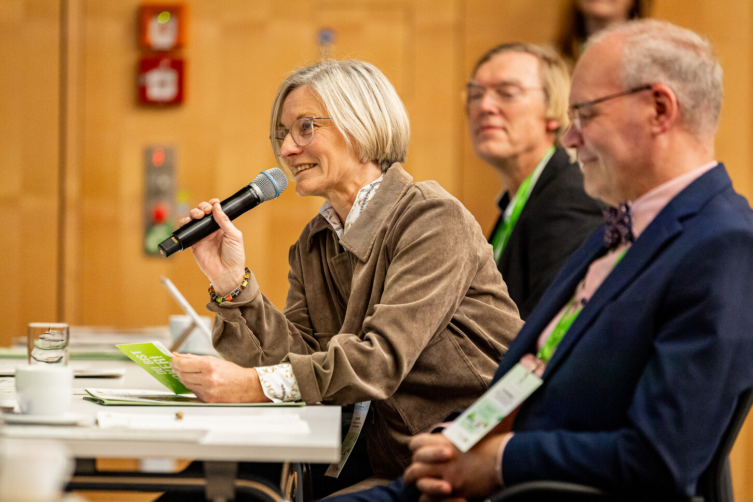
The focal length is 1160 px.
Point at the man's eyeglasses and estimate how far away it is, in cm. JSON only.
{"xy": [581, 106], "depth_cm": 186.9}
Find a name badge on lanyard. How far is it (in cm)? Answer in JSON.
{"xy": [492, 407], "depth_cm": 179.9}
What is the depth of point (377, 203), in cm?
223.4
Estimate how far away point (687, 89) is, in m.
1.798
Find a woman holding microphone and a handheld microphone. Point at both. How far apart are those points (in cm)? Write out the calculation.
Woman holding microphone: at (358, 277), depth ≈ 217.5 cm
Handheld microphone: at (229, 207), depth ≈ 223.7 cm
Offset in the image plane ≈ 28.0 cm
Depth offset = 223.7 - 217.5 = 6.2 cm
Distance = √(offset in the image plane² + depth offset²) = √(28.0² + 6.2²) = 28.7 cm
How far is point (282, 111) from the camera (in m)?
2.367
